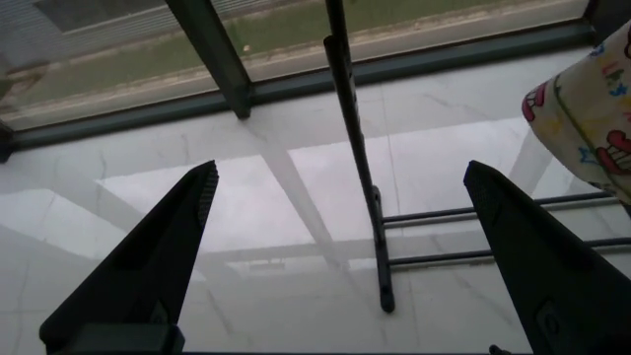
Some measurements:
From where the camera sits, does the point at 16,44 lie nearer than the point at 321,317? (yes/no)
no
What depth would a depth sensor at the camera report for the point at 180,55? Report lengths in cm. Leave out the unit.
140.1
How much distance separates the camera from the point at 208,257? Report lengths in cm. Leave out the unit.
116.0
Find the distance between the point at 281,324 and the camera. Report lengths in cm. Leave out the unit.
98.1
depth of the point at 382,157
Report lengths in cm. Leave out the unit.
121.5
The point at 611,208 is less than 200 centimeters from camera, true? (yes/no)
yes
